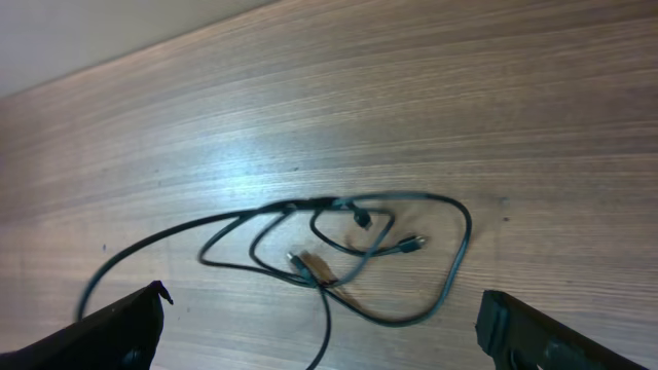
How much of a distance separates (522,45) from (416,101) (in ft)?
0.37

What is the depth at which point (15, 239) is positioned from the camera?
0.67 m

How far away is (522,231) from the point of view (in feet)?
1.04

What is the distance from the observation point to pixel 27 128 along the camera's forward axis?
2.226ft

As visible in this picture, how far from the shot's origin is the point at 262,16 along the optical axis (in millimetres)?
456

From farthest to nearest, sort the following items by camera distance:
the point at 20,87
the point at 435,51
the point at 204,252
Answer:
the point at 20,87, the point at 204,252, the point at 435,51

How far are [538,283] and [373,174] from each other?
0.19 meters

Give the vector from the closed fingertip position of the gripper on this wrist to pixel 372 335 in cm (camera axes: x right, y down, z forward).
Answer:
(5.3, 13.4, 27.6)

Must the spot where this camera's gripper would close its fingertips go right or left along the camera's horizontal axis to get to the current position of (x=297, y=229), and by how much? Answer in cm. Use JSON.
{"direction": "left", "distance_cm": 3.5}

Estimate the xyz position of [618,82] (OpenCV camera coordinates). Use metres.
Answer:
(0.262, -0.091, 0.295)

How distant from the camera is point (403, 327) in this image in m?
0.36

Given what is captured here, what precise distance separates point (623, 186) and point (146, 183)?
0.60 metres

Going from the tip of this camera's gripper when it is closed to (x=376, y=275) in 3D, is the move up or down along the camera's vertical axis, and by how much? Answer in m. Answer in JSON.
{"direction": "down", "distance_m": 0.068}

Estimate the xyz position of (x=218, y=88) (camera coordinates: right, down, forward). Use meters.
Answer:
(-0.155, -0.138, 0.481)

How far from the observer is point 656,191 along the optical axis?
0.28m

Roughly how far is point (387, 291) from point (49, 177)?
0.67 metres

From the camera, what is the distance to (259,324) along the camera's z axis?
1.409ft

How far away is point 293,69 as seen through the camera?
1.414 feet

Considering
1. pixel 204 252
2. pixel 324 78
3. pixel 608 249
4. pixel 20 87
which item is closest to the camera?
pixel 608 249

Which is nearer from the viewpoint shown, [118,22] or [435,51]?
[435,51]

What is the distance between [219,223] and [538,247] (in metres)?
0.38

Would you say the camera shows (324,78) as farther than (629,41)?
Yes

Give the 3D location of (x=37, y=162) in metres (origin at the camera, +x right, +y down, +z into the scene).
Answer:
(-0.574, -0.043, 0.658)

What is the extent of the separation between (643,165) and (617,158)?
0.02 metres

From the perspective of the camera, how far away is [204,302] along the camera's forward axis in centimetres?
46.8

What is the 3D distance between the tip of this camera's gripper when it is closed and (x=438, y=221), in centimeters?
28.1

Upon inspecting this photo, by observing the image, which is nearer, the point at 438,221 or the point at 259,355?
the point at 438,221
